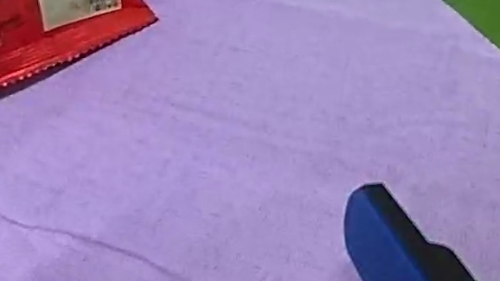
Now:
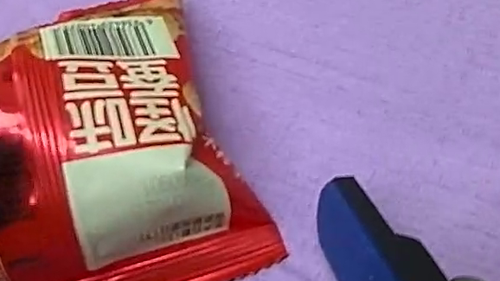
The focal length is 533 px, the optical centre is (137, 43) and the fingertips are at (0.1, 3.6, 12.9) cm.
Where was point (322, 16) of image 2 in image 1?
[216, 74]
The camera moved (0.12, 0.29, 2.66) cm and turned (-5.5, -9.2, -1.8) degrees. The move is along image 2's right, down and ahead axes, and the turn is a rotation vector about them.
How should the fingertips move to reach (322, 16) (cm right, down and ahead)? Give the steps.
In image 1: (216, 74)
Lens distortion: too large to triangulate
Estimated depth ~ 16.0 cm
Right of the camera ~ 5.8 cm
Down from the camera ~ -0.8 cm
From the fingertips = (right, down, depth) - fingertips = (5.8, -0.8, 16.0) - (0.1, 3.6, 12.9) = (5.7, -4.4, 3.1) cm
Between the fingers? no
